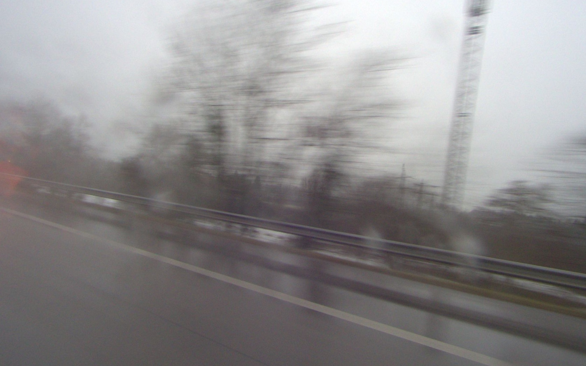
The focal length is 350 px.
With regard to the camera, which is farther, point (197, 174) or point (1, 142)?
point (197, 174)

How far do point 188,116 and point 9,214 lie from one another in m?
9.31

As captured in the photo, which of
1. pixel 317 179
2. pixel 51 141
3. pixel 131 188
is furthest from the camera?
pixel 51 141

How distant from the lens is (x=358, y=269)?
8.57 metres

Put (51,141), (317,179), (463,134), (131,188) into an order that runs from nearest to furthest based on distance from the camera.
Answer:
(463,134) < (317,179) < (131,188) < (51,141)

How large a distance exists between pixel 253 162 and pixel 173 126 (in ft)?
20.1

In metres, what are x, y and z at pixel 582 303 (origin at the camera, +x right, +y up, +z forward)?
(8.01, -3.21, 9.31)

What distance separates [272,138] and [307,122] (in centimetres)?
198

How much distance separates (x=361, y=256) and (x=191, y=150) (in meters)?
10.6

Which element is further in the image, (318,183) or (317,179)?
(318,183)

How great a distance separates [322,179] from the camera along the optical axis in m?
14.0

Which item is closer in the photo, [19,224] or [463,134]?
[19,224]

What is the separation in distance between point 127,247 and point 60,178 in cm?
2594

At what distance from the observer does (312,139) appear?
15707mm

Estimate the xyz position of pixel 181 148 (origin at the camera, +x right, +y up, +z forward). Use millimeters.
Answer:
(-5789, 1737, 18096)

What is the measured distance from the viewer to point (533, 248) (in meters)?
9.80

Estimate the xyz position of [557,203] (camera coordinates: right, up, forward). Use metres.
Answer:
(10.08, -0.74, 12.99)

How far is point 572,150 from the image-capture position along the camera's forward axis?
14224 mm

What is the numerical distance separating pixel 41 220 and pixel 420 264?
11.5m

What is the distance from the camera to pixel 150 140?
67.9 ft

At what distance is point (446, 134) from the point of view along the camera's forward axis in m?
11.7

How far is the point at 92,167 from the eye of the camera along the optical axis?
90.0 feet

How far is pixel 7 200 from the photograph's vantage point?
9.21 metres
